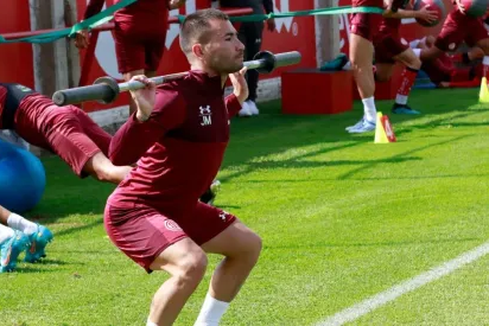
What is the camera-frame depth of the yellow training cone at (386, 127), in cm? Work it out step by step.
Edge pixels: (380, 111), (380, 143)
Actual span across the view ≈ 31.5 cm
Span in pixels = 143 − 111 = 32 px
Focal length ≈ 1200 px
Distance = focal length × actual span / span in pixels = 1200 × 31.5 / 32 = 1181.2 cm
